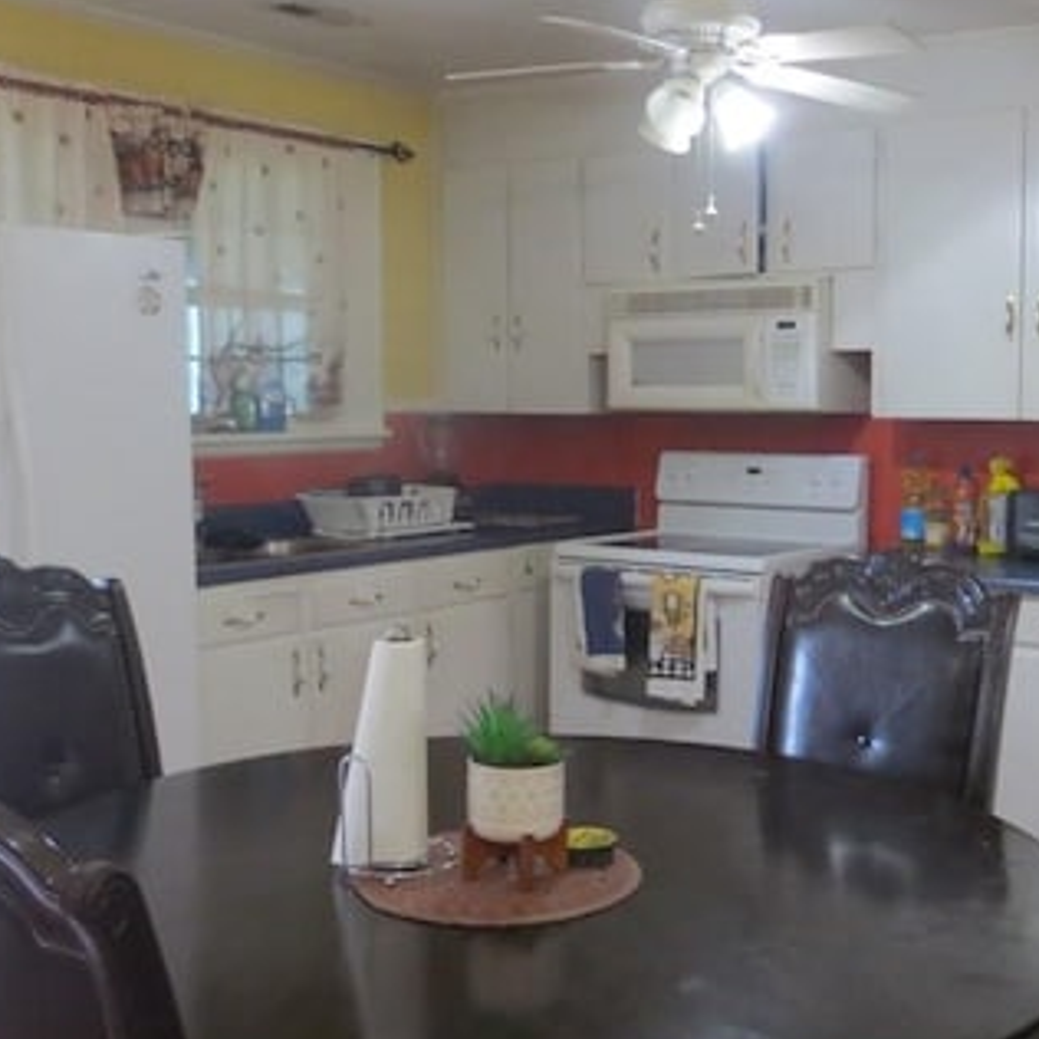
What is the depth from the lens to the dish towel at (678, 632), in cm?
399.4
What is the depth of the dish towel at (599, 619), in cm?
413.3
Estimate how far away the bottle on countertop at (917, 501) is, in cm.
427.0
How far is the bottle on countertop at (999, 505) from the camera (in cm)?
410.2
